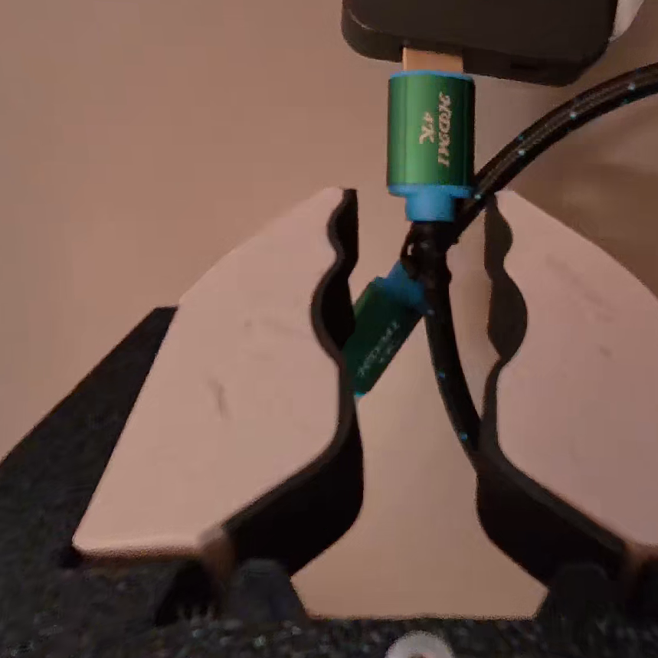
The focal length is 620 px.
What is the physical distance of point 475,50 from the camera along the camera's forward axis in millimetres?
124

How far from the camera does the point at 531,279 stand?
0.310 ft

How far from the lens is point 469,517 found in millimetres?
272

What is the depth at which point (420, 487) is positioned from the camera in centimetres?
27.7

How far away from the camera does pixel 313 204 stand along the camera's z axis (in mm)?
118

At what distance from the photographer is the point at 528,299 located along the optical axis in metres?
0.091

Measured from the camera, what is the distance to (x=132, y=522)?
71 millimetres

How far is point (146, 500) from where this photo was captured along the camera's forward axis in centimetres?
7.3

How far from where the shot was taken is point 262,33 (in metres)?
0.271
